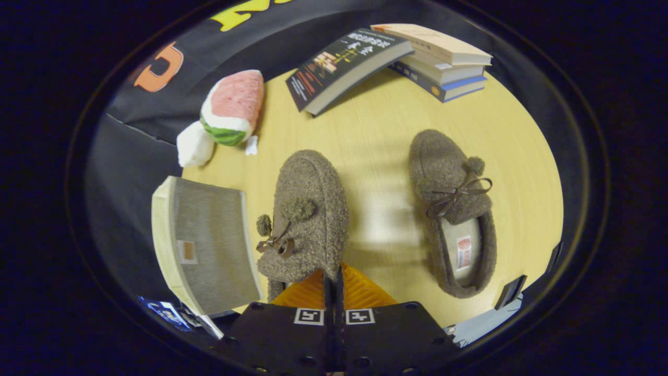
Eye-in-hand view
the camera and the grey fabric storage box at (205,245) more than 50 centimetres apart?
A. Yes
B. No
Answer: B
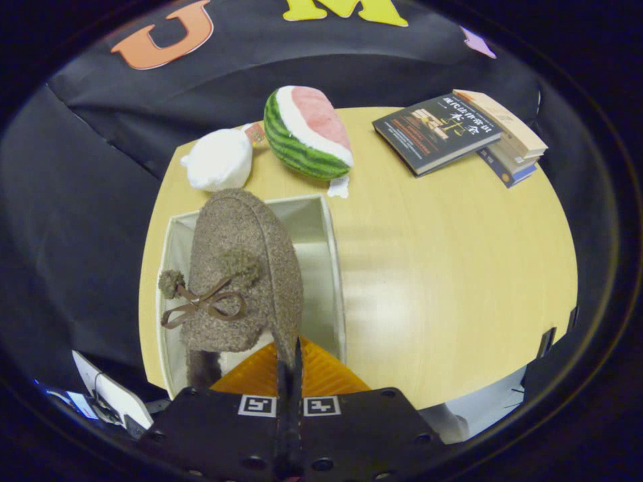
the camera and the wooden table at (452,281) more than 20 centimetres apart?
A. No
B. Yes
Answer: B
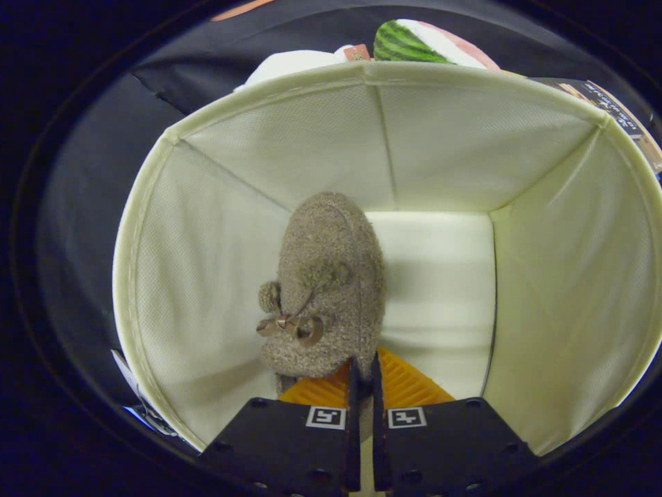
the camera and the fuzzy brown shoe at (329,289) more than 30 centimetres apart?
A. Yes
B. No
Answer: B
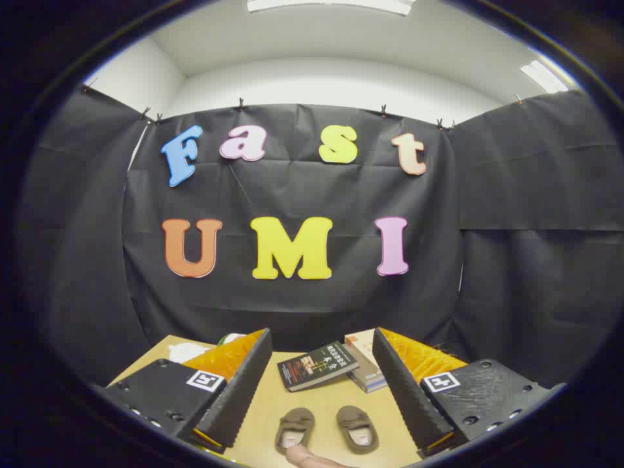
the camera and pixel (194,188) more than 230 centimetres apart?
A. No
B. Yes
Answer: A
